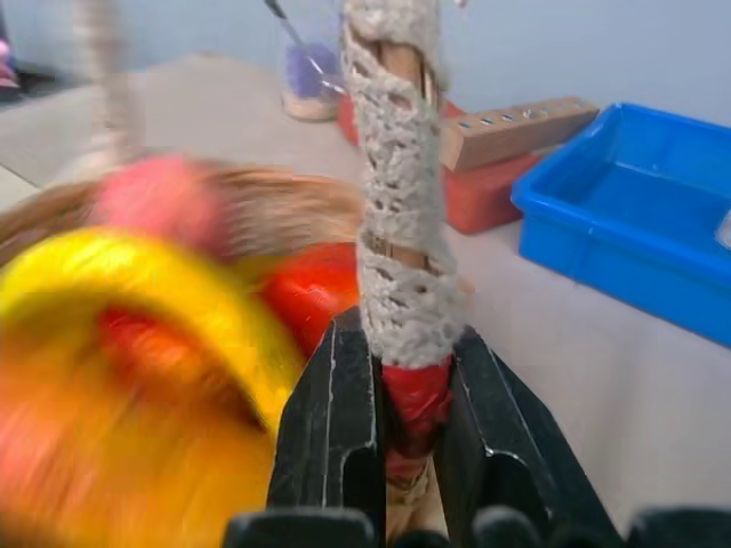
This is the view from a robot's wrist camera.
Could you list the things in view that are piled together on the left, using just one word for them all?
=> Fruit
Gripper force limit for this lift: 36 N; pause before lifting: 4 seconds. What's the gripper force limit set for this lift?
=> 36 N
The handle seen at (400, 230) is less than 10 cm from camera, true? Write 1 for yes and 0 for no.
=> 1
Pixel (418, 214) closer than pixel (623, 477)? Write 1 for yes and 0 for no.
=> 1
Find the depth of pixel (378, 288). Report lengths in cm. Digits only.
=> 6.4
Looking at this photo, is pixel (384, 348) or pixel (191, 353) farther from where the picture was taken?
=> pixel (191, 353)
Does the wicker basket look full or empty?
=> The basket looks full.
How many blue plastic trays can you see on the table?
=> There is one blue plastic tray.
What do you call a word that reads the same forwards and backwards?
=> A palindrome
